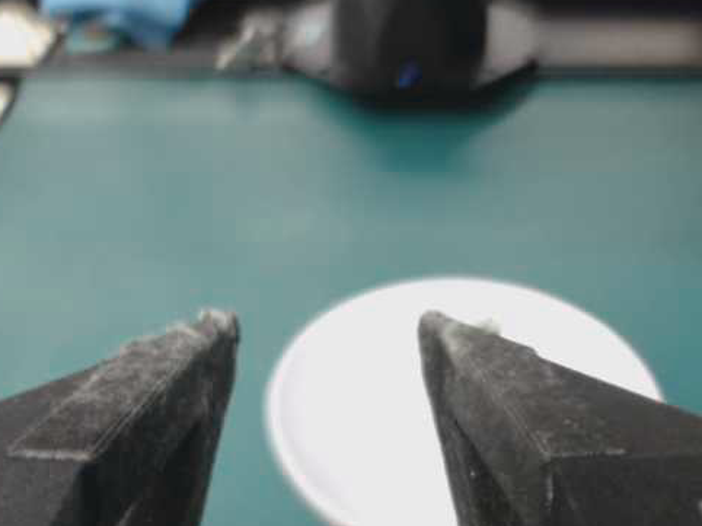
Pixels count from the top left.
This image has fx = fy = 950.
<question>depth check: the spot at pixel x=127, y=144 vs the spot at pixel x=251, y=341, which is farther
(A) the spot at pixel x=251, y=341
(B) the spot at pixel x=127, y=144</question>
<answer>(B) the spot at pixel x=127, y=144</answer>
<question>Guess how far the spot at pixel x=155, y=305 is from the lens.
(A) 52.7 cm
(B) 25.9 cm
(C) 12.7 cm
(D) 6.2 cm</question>
<answer>(A) 52.7 cm</answer>
<question>How far from the camera would you say the spot at pixel x=421, y=503 is?
(A) 13.1 cm
(B) 67.2 cm
(C) 39.0 cm
(D) 22.6 cm</question>
<answer>(C) 39.0 cm</answer>
<question>Is the spot at pixel x=363, y=31 nearer the camera than the spot at pixel x=245, y=296 is?
(A) Yes
(B) No</question>
<answer>(B) No</answer>
<question>How far from the camera would you say the spot at pixel x=382, y=156 is?
(A) 30.7 cm
(B) 14.4 cm
(C) 6.8 cm
(D) 65.5 cm</question>
<answer>(D) 65.5 cm</answer>
<question>Judging from the image, how far is the spot at pixel x=245, y=296 from the spot at pixel x=155, y=305?
(A) 0.9 cm
(B) 1.6 cm
(C) 5.0 cm
(D) 2.9 cm</question>
<answer>(C) 5.0 cm</answer>
